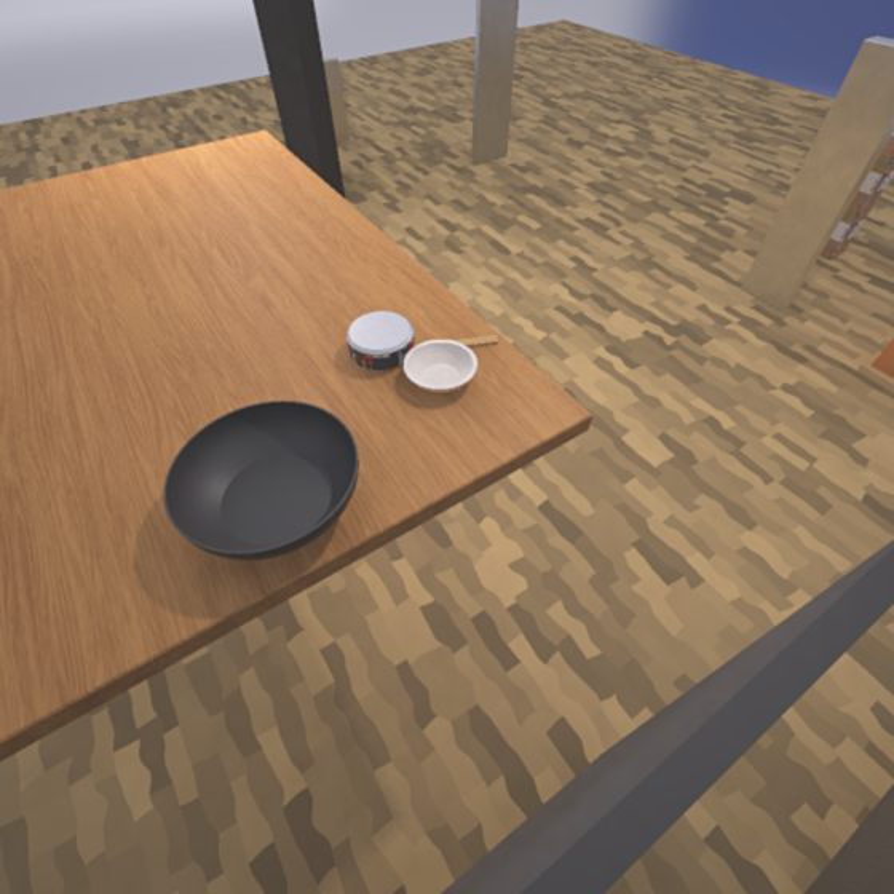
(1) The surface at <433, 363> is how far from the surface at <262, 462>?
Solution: around 24.2 cm
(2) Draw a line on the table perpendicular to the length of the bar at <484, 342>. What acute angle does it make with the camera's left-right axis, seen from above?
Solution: around 81°
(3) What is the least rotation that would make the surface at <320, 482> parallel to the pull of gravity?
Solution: around 90°
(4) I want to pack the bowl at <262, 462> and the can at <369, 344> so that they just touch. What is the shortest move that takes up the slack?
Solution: around 11.8 cm
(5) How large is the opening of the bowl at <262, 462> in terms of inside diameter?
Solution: around 17.5 cm
